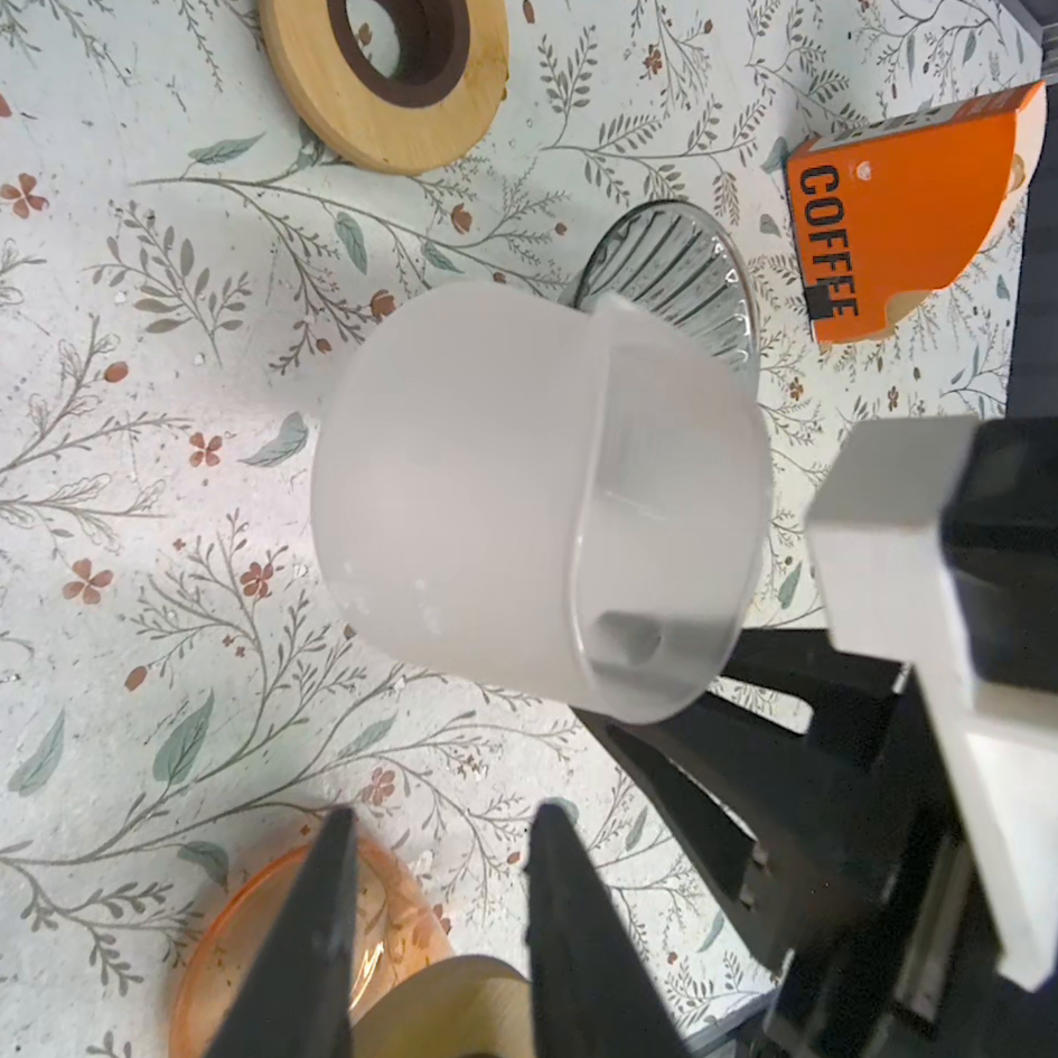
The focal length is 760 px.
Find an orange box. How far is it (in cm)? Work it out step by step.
Position in the image: (900, 198)
Endpoints: (903, 117), (949, 284)
Apparent size = sqrt((949 - 903)^2 + (284 - 117)^2) = 173 px
Physical size ≈ 8.9 cm
Distance from the camera = focal length * physical size / apparent size = 760 * 8.9 / 173 = 39.1 cm
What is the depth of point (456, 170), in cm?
32.2
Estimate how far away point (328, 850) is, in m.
0.09
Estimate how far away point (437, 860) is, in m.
0.34
